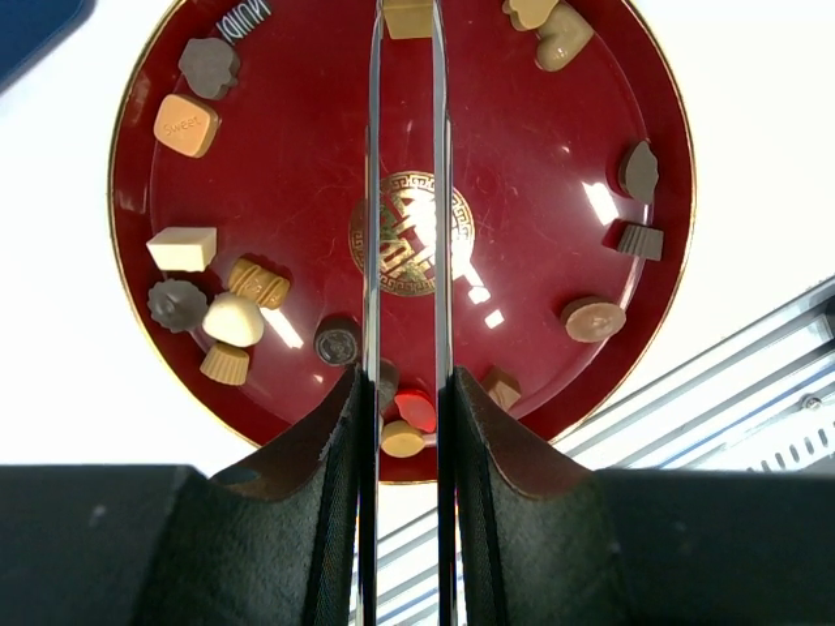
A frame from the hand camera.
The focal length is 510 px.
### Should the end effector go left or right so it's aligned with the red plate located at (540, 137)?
Right.

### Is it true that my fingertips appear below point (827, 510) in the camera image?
No.

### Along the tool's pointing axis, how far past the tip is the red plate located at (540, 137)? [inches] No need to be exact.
7 inches.

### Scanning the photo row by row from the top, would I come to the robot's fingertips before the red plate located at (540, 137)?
No.

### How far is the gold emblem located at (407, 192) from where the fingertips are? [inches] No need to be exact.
6 inches.

